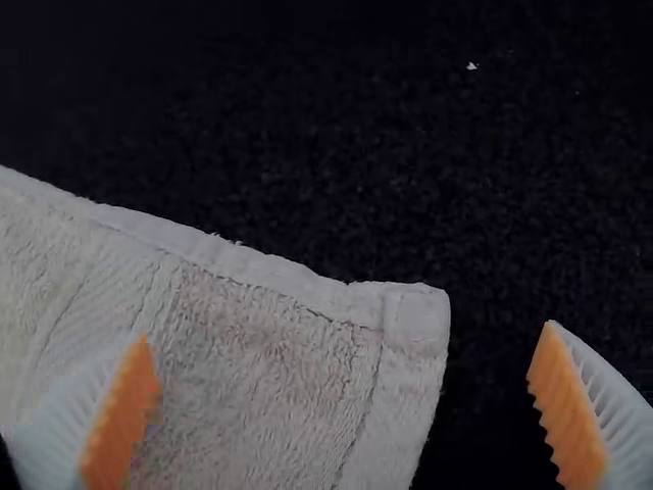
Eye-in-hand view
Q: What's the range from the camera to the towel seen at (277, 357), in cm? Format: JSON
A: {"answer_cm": 11.7}
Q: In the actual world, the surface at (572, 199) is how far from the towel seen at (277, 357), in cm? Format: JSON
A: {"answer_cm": 7.8}
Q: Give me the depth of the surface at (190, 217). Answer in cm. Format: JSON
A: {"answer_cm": 13.6}
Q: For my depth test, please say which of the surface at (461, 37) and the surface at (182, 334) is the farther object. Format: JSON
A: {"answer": "surface at (461, 37)"}
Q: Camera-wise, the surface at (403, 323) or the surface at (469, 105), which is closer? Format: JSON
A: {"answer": "surface at (403, 323)"}
